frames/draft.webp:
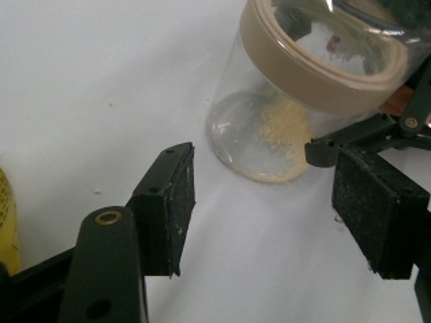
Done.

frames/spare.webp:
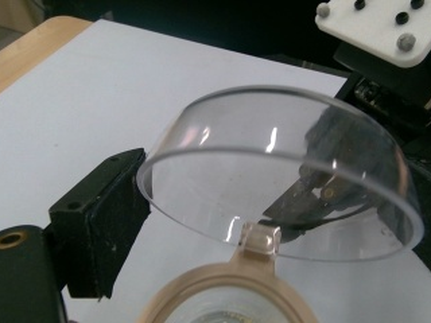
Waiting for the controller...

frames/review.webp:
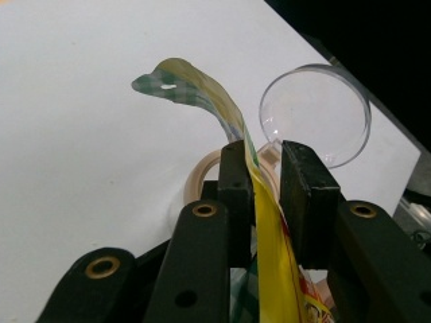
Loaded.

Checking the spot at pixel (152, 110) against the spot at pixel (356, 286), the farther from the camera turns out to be the spot at pixel (152, 110).
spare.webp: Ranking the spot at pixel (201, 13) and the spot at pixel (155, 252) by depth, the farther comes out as the spot at pixel (201, 13).
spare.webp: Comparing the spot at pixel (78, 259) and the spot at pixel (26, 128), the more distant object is the spot at pixel (26, 128).
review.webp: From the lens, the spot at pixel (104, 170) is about 29 cm away.
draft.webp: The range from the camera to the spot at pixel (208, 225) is 16 cm.
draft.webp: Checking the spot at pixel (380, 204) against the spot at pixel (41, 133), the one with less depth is the spot at pixel (380, 204).
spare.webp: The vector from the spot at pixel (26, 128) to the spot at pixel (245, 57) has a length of 26 cm.
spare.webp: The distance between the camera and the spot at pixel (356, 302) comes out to 20 cm.
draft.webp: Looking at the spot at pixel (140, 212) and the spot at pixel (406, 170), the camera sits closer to the spot at pixel (140, 212).
